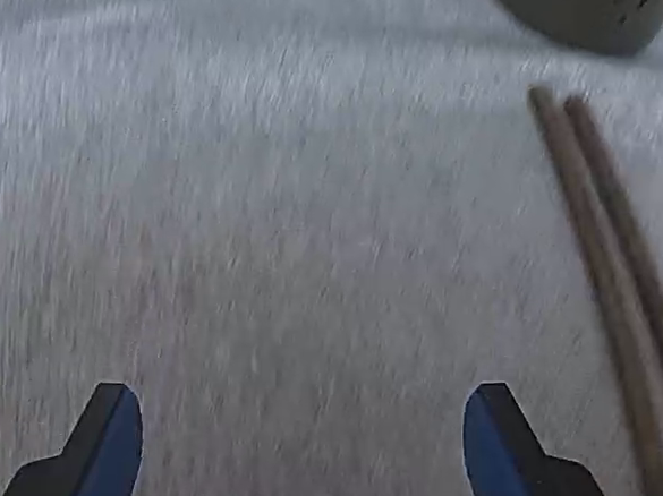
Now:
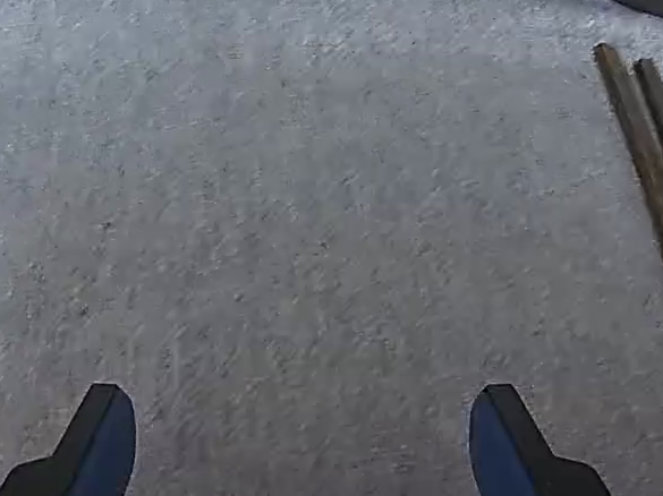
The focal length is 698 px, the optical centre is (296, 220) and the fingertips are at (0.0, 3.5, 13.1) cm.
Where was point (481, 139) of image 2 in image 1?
[412, 183]
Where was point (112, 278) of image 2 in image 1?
[56, 324]
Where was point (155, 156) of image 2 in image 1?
[96, 206]
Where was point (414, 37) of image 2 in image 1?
[348, 85]
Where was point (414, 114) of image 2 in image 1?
[347, 160]
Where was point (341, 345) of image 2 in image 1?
[274, 389]
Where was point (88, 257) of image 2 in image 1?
[33, 304]
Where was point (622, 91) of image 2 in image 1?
[555, 132]
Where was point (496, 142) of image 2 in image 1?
[428, 186]
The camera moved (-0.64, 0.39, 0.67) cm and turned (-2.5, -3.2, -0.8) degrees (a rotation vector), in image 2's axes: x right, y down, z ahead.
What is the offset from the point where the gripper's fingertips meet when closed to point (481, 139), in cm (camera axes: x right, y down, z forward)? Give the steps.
Match in image 1: (412, 183)
Lens distortion: too large to triangulate
Depth ≈ 17.8 cm
Right of the camera ≈ 4.9 cm
Down from the camera ≈ -2.1 cm
From the fingertips = (right, down, depth) − fingertips = (4.9, -2.1, 17.8) − (0.0, 3.5, 13.1) = (4.9, -5.6, 4.7) cm
Is that point where the fingertips would close? no
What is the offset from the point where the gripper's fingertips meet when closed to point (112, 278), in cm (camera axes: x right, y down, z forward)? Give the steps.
Match in image 1: (56, 324)
Lens distortion: too large to triangulate
Depth ≈ 15.2 cm
Right of the camera = (x − centre x) × depth ÷ focal length = (112 − 296) × 15.2 ÷ 698 = -4.0 cm
Down from the camera = (y − centre y) × depth ÷ focal length = (278 − 220) × 15.2 ÷ 698 = 1.3 cm
From the fingertips = (right, down, depth) − fingertips = (-4.0, 1.3, 15.2) − (0.0, 3.5, 13.1) = (-4.0, -2.2, 2.1) cm
Is that point where the fingertips would close? no
